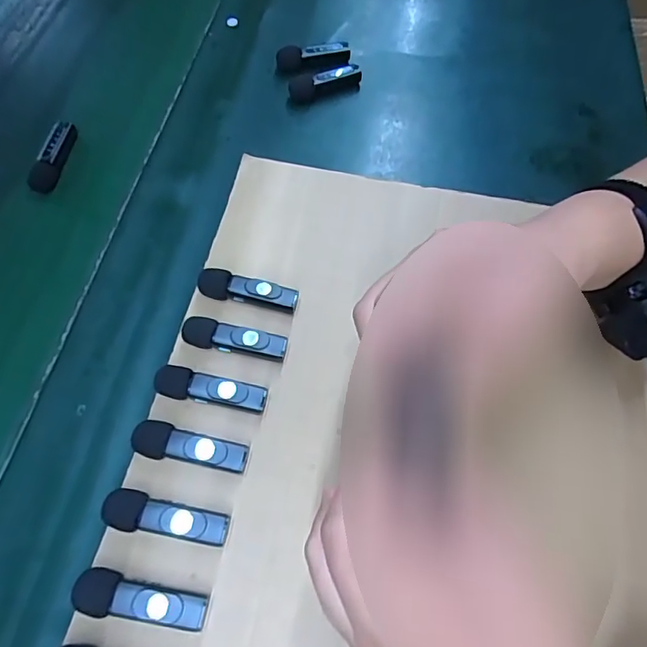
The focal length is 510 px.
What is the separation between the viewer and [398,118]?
1.348ft

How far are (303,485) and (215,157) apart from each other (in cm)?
25.3

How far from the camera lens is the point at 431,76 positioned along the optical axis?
43.7 centimetres

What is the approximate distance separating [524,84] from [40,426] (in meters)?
0.461

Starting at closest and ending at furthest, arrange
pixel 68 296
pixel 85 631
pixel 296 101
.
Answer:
pixel 85 631, pixel 68 296, pixel 296 101

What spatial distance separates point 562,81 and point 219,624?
478 mm

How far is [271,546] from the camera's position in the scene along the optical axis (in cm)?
28.5

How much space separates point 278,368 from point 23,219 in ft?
0.806

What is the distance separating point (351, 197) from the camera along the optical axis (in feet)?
1.242

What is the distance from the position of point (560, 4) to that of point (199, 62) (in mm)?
365

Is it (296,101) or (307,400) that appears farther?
(296,101)

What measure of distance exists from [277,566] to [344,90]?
1.174 ft

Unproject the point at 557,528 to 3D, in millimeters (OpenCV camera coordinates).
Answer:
(137, 117, 312)

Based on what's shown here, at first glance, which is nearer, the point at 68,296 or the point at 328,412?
the point at 328,412

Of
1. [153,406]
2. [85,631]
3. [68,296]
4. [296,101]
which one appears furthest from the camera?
[296,101]

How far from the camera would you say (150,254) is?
1.164 feet

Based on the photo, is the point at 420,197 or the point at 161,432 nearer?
the point at 161,432

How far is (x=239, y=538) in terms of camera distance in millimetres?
287

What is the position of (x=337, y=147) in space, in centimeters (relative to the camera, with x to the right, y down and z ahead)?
(1.2, -14.6, 40.0)

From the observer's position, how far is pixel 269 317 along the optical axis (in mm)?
338

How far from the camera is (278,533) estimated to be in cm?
28.8

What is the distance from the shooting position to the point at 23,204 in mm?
395

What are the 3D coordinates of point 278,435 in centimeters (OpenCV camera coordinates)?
(-2.6, 6.3, 31.0)
